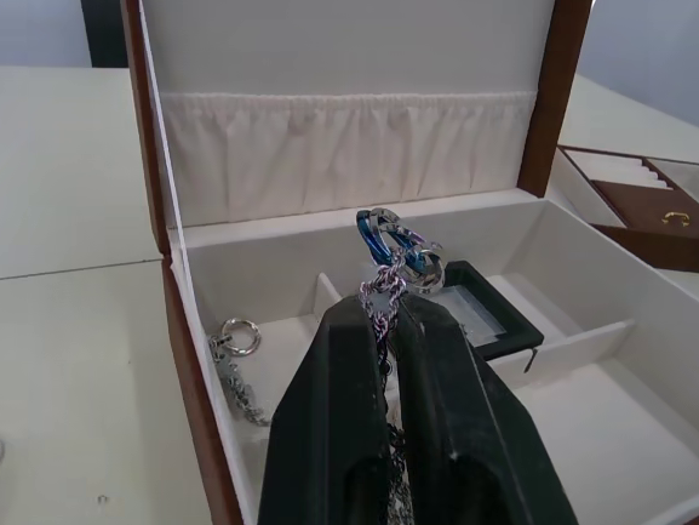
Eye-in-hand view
farthest of point x=274, y=262 and point x=612, y=192:
point x=612, y=192
depth of point x=299, y=102 (centimetres):
23.2
lens-to-point x=290, y=247 distance (centimetres):
23.5
distance camera to point x=238, y=266 (centimetres):
22.5
depth to point x=324, y=20 (centimetres):
22.5
point x=212, y=85 distance from viewpoint (centimetres):
21.4
3D distance between point x=290, y=247 and point x=324, y=20 (centimetres):
10.9
